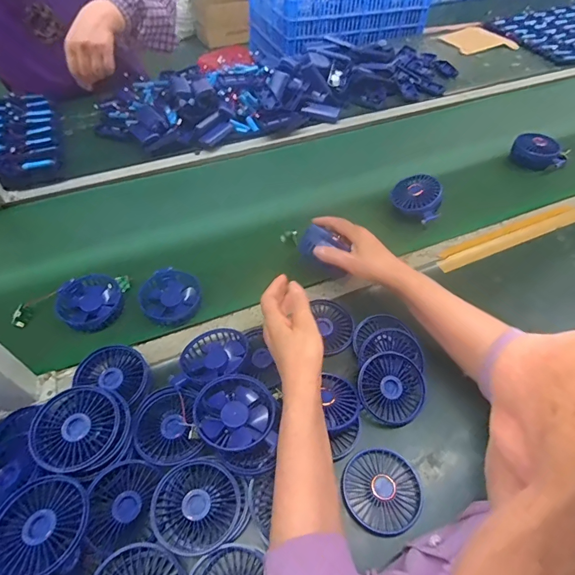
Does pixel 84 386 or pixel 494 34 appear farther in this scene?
pixel 494 34

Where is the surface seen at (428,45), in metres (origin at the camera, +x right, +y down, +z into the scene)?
(0.430, -0.735, 1.201)

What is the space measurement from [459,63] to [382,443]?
1121mm

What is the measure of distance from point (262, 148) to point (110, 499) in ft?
2.355

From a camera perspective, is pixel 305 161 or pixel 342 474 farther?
pixel 305 161

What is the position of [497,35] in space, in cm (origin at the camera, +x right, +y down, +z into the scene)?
(66.7, -79.9, 125.4)

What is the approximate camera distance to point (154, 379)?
49.7 cm

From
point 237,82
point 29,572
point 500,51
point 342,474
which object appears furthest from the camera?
point 500,51

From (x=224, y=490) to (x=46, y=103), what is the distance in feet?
2.948

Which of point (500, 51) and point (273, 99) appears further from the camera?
point (500, 51)

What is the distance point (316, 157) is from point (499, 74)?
632 millimetres

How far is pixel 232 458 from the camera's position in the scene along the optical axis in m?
0.435

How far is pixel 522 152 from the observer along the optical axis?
82.1cm

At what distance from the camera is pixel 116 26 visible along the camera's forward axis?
2.349 ft

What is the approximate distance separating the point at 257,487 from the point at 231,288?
398 millimetres

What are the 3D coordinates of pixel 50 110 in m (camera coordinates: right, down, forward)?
(-0.520, -0.387, 0.866)

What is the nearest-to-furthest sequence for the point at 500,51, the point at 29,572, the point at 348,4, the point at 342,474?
the point at 29,572, the point at 342,474, the point at 500,51, the point at 348,4

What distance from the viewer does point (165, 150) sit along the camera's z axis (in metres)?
0.825

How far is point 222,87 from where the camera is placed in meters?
0.880

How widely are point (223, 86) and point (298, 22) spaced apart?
2.320 feet

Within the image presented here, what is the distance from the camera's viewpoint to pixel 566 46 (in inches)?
46.69

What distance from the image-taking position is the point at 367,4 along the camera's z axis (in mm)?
1447

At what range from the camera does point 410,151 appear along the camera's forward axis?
916 mm
